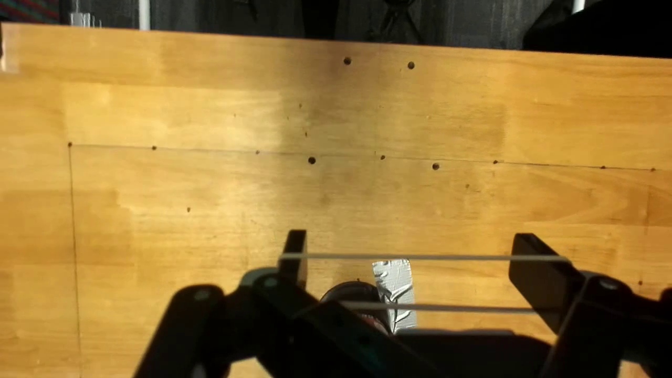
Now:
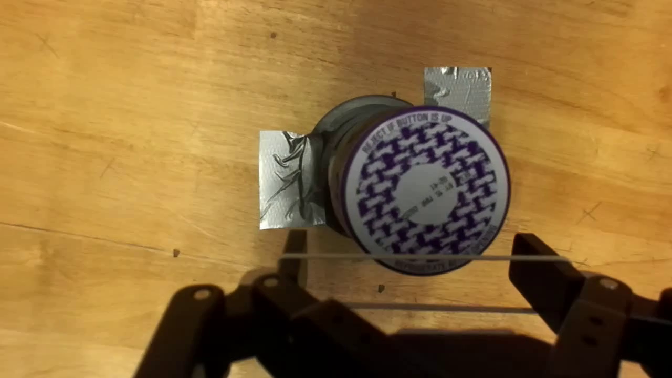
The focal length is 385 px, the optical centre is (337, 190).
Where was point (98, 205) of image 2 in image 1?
hidden
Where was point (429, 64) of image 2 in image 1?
[374, 261]
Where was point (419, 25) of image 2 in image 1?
[365, 243]
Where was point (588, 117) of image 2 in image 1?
[466, 273]
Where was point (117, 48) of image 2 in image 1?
[210, 281]
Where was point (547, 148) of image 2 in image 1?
[447, 293]
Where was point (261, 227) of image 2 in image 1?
hidden
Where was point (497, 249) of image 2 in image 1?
hidden
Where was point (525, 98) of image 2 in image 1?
[429, 270]
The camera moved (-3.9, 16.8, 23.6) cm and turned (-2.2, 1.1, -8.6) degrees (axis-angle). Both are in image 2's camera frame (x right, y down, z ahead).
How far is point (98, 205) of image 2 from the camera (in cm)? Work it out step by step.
In image 1: hidden, so can't triangulate
Depth by eye ~ 27.1 cm
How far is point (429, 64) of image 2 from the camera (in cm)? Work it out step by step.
In image 1: (374, 261)
Lens distortion: small
With the camera's turn undone = (374, 261) rotated by (2.2, -1.1, 8.6) degrees = (357, 250)
Parallax in y = 250 - 64 = 186 px
Pixels from centre = 250 - 190 = 60 px
Depth = (focal length * move down - pixels from centre * move ahead) / parallax = (385 * 16.8 - 60 * 23.6) / 186 = (6468 - 1416) / 186 = 5052 / 186 = 27.2 cm
